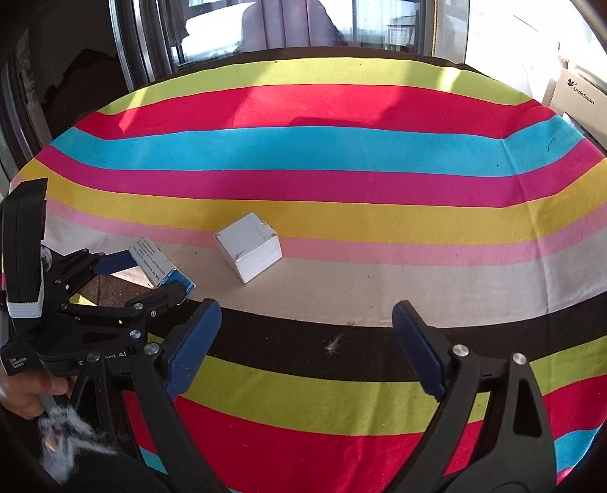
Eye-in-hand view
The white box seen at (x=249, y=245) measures 4.6 cm across.
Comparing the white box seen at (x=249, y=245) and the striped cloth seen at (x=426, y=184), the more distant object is the striped cloth.
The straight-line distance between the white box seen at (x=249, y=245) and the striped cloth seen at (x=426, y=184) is 19.9 cm.
